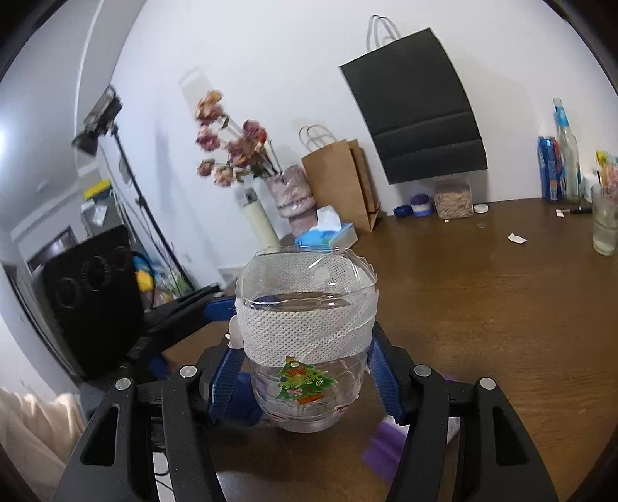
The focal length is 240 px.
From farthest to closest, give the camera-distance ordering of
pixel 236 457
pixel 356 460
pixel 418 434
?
1. pixel 236 457
2. pixel 356 460
3. pixel 418 434

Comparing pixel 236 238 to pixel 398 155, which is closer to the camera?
pixel 398 155

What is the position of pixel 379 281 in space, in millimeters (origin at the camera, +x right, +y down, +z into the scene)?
(137, 35, 427)

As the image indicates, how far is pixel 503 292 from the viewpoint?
0.256 metres

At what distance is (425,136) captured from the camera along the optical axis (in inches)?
15.93

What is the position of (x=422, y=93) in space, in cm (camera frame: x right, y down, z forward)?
(23.9, -34.6, 34.9)

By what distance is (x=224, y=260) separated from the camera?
1414 millimetres

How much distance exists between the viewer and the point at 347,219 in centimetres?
67.1

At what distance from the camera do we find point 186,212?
1.369 metres

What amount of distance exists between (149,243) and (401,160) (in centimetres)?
252.5

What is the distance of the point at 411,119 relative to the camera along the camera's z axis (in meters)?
0.400

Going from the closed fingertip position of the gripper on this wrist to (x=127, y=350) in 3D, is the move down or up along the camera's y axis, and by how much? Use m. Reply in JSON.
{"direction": "down", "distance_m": 0.027}

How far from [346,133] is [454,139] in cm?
33.3

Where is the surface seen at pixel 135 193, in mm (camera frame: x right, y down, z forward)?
(-1595, -652, 1745)

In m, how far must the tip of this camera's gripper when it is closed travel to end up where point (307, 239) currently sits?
0.502

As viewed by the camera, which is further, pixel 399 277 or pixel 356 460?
pixel 399 277

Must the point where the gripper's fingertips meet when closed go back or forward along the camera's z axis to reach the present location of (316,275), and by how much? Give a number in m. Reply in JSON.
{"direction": "back", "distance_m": 0.031}

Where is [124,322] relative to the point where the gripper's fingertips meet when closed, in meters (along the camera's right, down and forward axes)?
(-0.133, 0.007, 0.003)

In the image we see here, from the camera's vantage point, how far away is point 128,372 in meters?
0.103

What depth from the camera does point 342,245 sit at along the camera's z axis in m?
0.580

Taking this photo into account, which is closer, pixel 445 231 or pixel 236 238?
pixel 445 231

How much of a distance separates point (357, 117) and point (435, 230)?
375mm

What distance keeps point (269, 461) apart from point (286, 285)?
0.244 meters

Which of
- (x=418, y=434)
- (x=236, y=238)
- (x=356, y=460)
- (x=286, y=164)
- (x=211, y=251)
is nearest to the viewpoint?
(x=418, y=434)

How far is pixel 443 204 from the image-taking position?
0.494 meters

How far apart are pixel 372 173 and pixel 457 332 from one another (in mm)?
531
